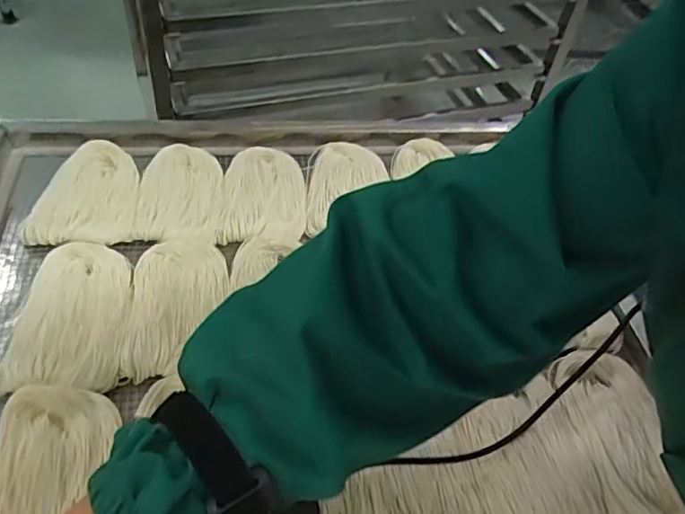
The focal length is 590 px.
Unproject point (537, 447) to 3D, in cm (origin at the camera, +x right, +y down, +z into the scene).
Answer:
(14.3, 14.0, 43.6)

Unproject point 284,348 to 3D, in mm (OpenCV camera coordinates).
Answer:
(-29, 45, 293)

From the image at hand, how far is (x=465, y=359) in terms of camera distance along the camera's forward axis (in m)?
0.32

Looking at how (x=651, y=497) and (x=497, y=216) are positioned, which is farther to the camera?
(x=651, y=497)

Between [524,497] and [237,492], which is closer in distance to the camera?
[237,492]

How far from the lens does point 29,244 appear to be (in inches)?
20.61

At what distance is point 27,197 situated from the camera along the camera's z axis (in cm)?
60.0

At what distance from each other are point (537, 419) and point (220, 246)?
309 millimetres

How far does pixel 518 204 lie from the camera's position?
0.28 m

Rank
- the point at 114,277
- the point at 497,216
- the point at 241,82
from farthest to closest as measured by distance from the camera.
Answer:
1. the point at 241,82
2. the point at 114,277
3. the point at 497,216

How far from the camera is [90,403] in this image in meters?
0.42

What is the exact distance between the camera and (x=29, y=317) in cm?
45.5

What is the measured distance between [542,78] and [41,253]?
1192 millimetres

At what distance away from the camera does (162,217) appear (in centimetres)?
55.6

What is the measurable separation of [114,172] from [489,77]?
100.1 cm

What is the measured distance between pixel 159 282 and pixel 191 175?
149 mm

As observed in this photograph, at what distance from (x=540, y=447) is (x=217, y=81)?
0.89m

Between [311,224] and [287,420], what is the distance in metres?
0.31

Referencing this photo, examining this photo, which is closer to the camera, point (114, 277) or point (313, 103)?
point (114, 277)

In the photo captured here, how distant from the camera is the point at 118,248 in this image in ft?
1.75

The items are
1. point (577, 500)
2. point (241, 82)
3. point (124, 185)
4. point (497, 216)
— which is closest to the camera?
point (497, 216)

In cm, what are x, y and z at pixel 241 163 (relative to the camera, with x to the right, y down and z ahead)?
(-10.7, -9.8, 62.6)

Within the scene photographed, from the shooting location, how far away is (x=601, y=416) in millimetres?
458
